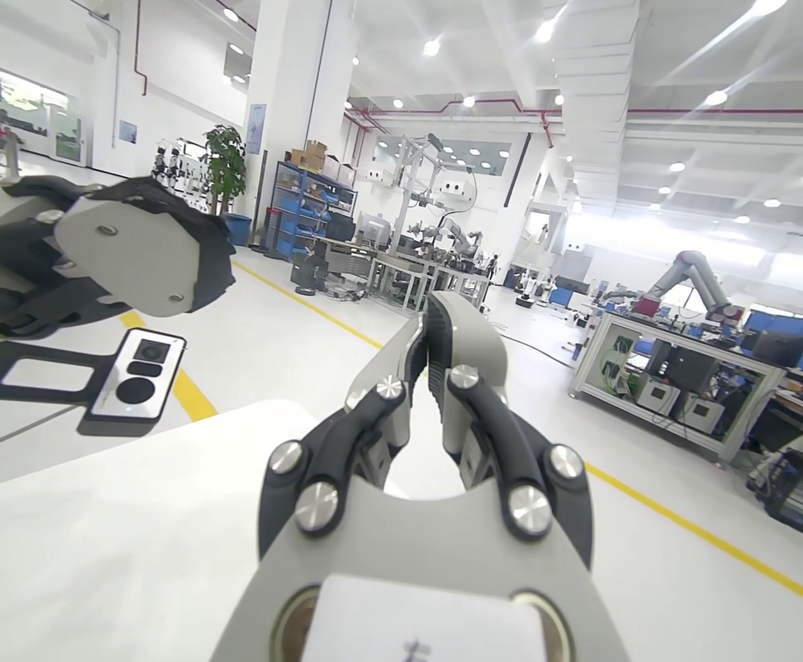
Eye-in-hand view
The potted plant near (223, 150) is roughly 0.6 meters across.
